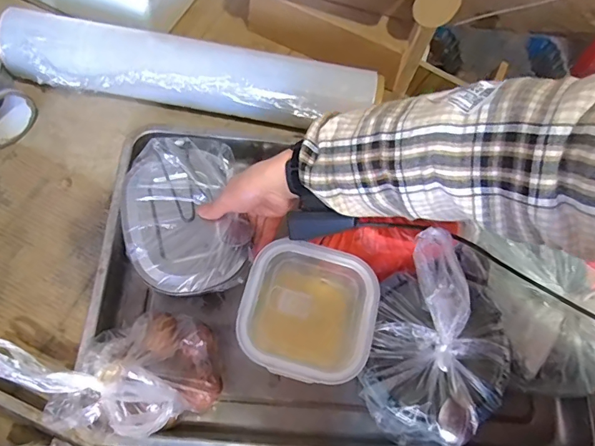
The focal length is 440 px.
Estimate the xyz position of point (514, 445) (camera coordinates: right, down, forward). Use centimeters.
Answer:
(25.1, 25.8, 50.8)

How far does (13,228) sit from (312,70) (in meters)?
0.44

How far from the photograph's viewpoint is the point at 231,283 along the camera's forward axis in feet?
1.70

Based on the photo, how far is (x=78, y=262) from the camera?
535 millimetres

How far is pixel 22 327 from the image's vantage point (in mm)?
495

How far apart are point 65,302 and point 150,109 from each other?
0.967ft

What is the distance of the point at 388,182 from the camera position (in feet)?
1.19

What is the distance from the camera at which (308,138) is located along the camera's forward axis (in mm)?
401

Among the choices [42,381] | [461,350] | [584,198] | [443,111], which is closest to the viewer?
[584,198]

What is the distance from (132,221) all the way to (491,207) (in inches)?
14.65

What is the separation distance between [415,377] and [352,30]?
1.717ft

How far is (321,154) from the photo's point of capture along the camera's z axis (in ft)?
1.28

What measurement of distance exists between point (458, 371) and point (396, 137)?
0.851ft

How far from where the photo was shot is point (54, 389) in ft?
1.20

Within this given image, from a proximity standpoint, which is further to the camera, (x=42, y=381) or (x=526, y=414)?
(x=526, y=414)

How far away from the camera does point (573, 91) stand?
0.27 m

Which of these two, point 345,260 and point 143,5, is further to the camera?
point 143,5

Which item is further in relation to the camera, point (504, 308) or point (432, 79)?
point (432, 79)

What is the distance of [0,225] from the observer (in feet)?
1.78

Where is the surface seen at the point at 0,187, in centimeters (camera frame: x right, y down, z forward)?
(-39.3, -4.7, 56.3)

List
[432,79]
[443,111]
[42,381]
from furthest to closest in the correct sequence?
[432,79] > [42,381] > [443,111]

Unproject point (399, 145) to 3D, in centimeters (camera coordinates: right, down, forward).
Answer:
(7.8, -5.9, 34.2)

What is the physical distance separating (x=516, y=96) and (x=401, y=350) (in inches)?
10.65
